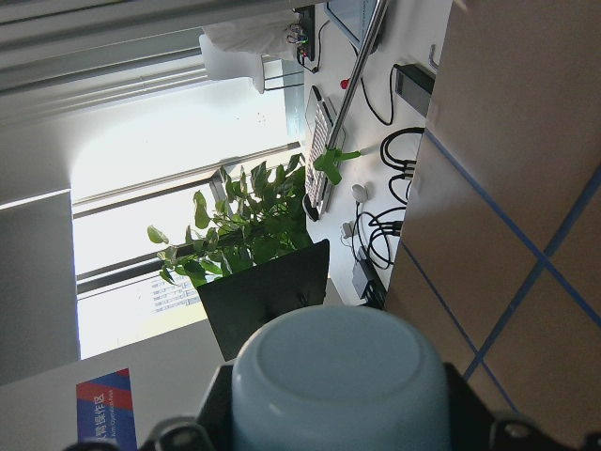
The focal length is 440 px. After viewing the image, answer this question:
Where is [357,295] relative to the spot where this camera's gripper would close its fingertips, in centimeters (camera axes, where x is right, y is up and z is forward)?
(16.0, -16.2, 120.8)

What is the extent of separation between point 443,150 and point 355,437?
1.734 feet

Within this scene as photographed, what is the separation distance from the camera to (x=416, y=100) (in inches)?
27.09

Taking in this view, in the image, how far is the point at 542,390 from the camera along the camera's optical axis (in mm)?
526

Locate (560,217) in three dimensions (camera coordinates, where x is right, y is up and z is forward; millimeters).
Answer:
(250, 8, 424)

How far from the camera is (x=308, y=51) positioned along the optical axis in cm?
113.3

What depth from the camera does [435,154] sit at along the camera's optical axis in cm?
59.7

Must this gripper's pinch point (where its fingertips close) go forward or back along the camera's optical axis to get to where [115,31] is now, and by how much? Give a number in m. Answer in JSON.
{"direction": "forward", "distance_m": 0.190}

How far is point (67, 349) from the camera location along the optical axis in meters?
2.70

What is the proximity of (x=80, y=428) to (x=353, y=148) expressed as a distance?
7.192 feet

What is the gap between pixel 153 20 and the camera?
1.162 feet

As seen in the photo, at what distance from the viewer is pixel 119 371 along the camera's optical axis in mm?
2513

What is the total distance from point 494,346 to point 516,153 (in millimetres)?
283

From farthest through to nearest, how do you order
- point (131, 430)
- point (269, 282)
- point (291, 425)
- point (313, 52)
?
point (131, 430) → point (313, 52) → point (269, 282) → point (291, 425)

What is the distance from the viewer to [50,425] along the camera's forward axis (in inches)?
91.25

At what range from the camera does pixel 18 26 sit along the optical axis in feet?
1.06

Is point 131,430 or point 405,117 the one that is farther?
point 131,430

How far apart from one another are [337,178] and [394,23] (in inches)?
16.70

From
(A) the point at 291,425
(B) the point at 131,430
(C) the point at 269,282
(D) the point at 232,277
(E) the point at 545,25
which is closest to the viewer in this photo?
(A) the point at 291,425

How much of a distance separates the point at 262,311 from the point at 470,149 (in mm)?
738

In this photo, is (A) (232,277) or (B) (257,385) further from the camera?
(A) (232,277)

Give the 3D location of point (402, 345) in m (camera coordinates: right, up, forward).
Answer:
(0.028, -0.034, 0.123)

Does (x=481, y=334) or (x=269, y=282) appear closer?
(x=481, y=334)

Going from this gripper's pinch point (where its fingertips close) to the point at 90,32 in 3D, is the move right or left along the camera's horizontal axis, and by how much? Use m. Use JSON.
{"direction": "left", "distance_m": 0.179}

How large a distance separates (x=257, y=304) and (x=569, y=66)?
85.9 centimetres

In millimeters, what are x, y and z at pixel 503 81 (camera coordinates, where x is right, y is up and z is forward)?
(203, 146, 440)

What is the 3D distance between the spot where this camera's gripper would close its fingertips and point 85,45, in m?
0.33
